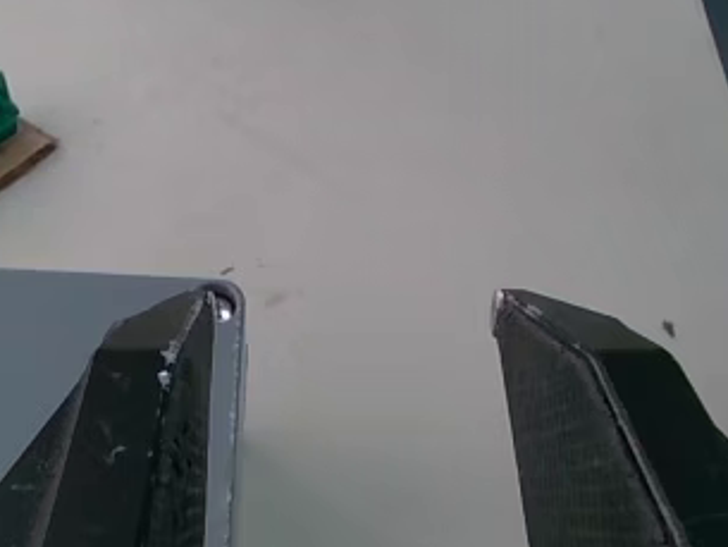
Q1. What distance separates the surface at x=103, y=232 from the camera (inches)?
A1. 8.0 in.

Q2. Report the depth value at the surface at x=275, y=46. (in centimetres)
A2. 23.6 cm.

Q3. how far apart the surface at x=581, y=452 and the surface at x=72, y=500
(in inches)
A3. 1.6 in.

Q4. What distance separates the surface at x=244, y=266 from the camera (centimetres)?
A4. 20.1 cm.

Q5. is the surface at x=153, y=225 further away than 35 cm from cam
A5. Nope.

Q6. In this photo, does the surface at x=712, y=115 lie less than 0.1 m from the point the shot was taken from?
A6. Nope.

